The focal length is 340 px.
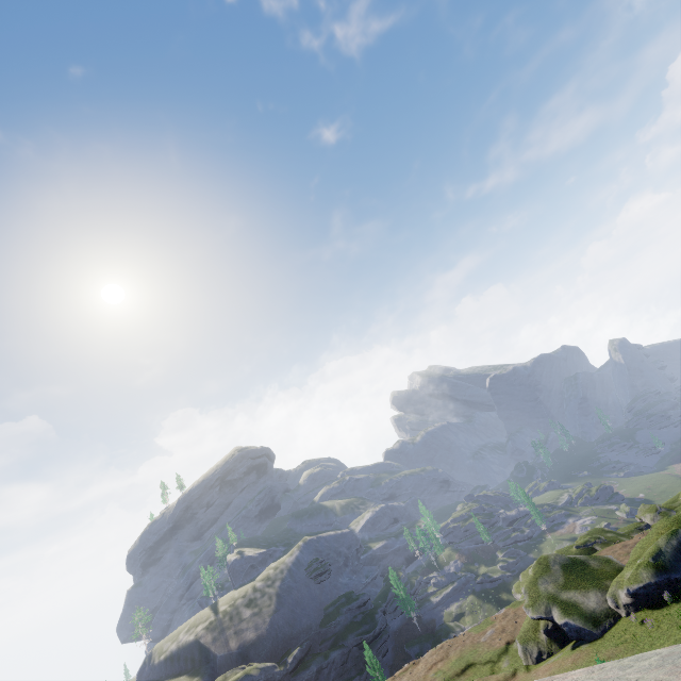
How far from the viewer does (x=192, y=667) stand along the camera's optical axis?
78438mm

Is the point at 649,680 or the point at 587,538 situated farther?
the point at 587,538

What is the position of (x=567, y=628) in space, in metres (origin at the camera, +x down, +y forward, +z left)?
(23.71, 28.05, -18.71)

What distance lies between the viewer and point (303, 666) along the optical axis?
7275 cm

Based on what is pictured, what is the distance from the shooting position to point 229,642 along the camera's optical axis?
7888 centimetres

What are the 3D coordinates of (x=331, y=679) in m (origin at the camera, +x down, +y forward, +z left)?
(72.60, 72.94, 1.94)

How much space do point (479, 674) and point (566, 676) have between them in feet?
162

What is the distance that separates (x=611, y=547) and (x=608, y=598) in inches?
964

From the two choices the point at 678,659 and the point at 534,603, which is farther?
the point at 534,603

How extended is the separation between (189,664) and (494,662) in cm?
7790

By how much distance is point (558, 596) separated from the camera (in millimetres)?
30109

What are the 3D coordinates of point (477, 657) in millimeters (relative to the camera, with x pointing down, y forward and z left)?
(35880, 38594, -15498)

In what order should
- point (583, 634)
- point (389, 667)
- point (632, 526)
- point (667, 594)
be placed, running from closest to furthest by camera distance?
point (667, 594)
point (583, 634)
point (632, 526)
point (389, 667)

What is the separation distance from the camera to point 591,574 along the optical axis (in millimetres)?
30672

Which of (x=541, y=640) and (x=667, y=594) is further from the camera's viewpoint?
(x=541, y=640)

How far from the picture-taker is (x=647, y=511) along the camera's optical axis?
5272 cm

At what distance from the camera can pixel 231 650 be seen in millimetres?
77188

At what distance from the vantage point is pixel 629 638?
2448 centimetres

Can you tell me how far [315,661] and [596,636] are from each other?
70.9 metres

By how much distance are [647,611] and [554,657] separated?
28.6 ft

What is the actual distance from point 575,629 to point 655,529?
1065cm

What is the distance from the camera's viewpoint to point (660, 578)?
1005 inches

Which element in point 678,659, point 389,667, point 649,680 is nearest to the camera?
point 649,680
